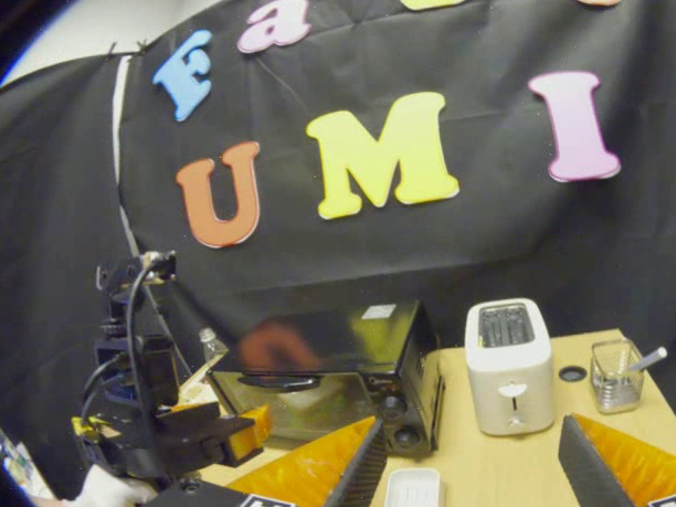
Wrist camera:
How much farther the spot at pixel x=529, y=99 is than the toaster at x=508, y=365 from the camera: 10 inches.
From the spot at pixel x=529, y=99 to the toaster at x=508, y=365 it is 26 inches.
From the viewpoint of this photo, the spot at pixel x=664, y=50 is 18 inches away.
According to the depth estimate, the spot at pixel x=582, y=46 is 22 inches from the camera.
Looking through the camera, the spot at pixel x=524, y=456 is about 14 inches away.
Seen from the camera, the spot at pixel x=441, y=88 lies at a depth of 29 inches.
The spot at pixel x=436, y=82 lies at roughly 29 inches from the camera.
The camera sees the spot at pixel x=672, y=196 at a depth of 21 inches.
